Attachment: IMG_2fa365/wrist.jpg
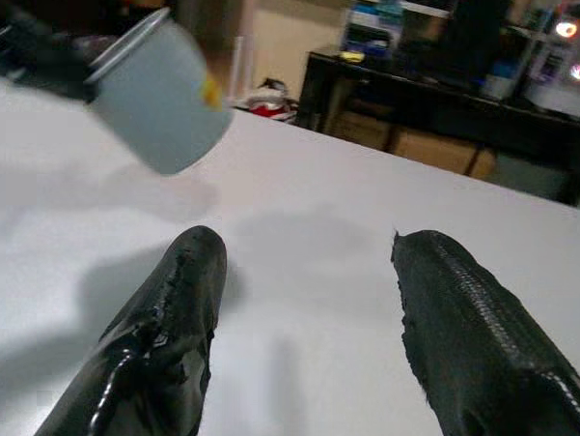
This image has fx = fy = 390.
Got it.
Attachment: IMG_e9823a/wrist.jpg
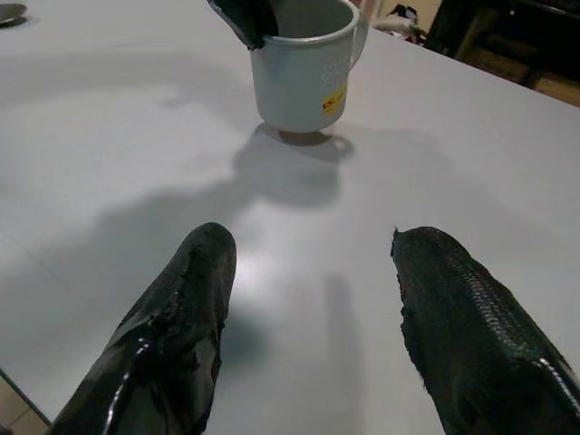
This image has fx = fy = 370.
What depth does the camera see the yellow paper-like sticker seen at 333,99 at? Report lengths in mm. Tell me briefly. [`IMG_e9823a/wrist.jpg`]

Its depth is about 287 millimetres.

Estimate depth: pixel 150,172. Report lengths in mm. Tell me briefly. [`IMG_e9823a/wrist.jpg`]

It's roughly 284 millimetres from the lens.

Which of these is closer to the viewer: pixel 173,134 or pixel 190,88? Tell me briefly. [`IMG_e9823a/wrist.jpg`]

Pixel 173,134 sits closer.

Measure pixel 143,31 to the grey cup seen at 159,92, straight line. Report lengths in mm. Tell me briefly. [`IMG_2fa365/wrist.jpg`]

Roughly 35 millimetres.

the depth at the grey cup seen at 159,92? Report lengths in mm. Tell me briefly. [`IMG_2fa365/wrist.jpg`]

239 millimetres from the camera.

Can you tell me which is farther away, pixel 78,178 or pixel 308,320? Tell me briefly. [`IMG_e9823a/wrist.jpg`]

Pixel 78,178 is farther.

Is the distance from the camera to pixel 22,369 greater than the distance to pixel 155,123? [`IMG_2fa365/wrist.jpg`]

Nope.

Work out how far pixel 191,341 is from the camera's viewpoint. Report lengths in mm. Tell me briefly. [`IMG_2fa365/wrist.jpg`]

That's 66 millimetres.

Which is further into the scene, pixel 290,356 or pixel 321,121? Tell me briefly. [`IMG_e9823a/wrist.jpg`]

Pixel 321,121 is further away.

